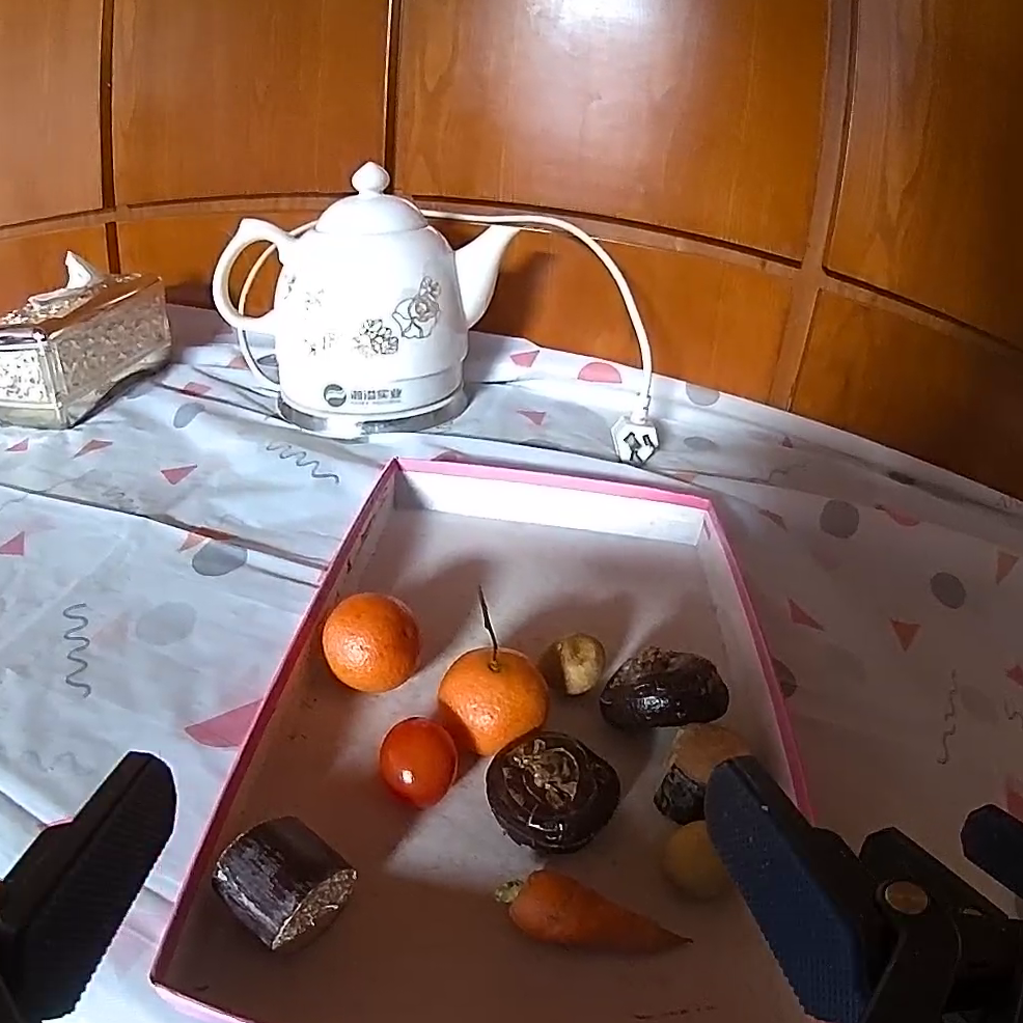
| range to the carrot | 165 millimeters. |
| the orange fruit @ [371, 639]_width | 38 millimeters. |
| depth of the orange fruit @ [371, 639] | 241 millimeters. |
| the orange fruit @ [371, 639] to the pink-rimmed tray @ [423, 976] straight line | 125 millimeters. |
